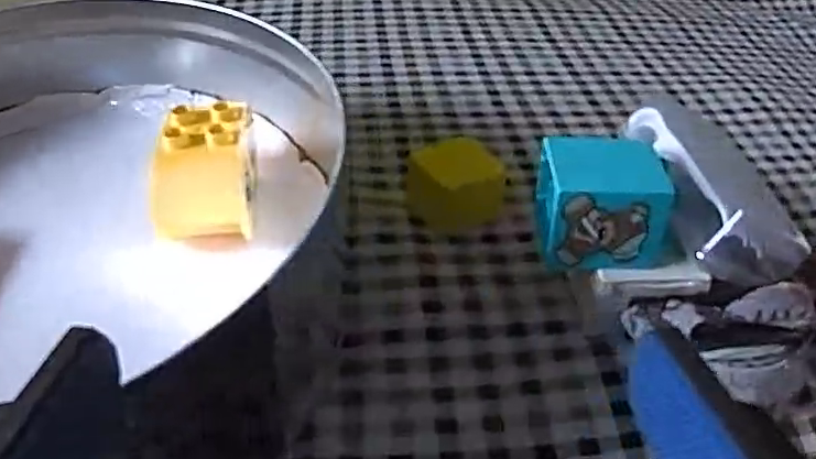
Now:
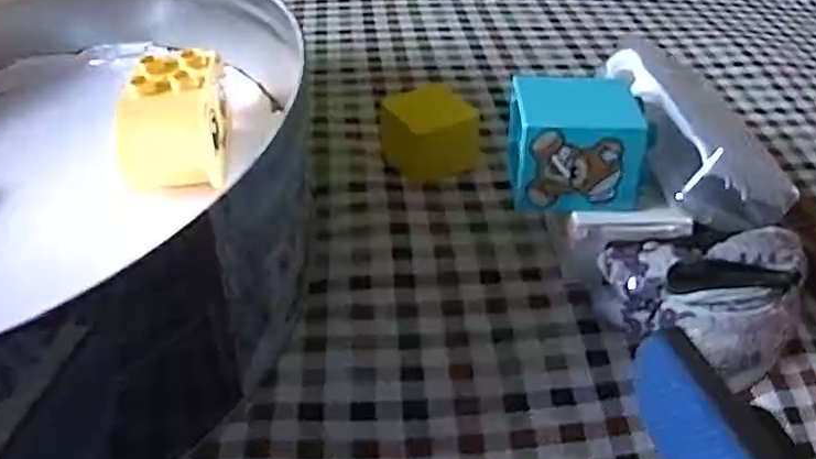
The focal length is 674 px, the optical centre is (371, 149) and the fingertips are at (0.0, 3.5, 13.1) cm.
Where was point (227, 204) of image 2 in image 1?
[284, 274]
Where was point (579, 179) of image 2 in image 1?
[607, 240]
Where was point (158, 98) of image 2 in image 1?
[191, 151]
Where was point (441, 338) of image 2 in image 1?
[472, 391]
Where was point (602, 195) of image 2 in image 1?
[627, 253]
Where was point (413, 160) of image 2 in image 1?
[442, 213]
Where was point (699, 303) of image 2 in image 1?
[719, 360]
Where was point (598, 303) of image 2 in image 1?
[620, 355]
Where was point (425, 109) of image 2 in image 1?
[454, 164]
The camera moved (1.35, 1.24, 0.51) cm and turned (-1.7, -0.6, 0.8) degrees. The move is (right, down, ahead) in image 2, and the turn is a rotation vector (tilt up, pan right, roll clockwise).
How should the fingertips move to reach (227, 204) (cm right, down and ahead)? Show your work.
In image 1: (284, 274)
Lens distortion: small
Corrected for the turn = (284, 274) rotated by (1.7, 0.6, -0.8) degrees = (293, 254)
Parallax in x = 293 − 227 = 66 px
Pixels from centre = 293 − 371 = -78 px
Depth = (focal length × move right − pixels from centre × move ahead) ÷ parallax = (674 × 1.35 − (-78) × 0.51) ÷ 66 = (909.9 − (-39.78)) ÷ 66 = 949.68 ÷ 66 = 14.4 cm
Right of the camera = (x − centre x) × depth ÷ focal length = (227 − 371) × 14.4 ÷ 674 = -3.1 cm
Down from the camera = (y − centre y) × depth ÷ focal length = (204 − 149) × 14.4 ÷ 674 = 1.2 cm
Offset = (right, down, depth) − fingertips = (-3.1, 1.2, 14.4) − (0.0, 3.5, 13.1) = (-3.1, -2.3, 1.3) cm
Between the fingers? no
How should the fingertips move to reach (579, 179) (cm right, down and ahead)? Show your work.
In image 1: (607, 240)
Lens distortion: too large to triangulate
Depth ≈ 19.5 cm
Right of the camera ≈ 6.2 cm
Down from the camera ≈ 0.9 cm
Offset = (right, down, depth) − fingertips = (6.2, 0.9, 19.5) − (0.0, 3.5, 13.1) = (6.2, -2.6, 6.4) cm
Between the fingers? no
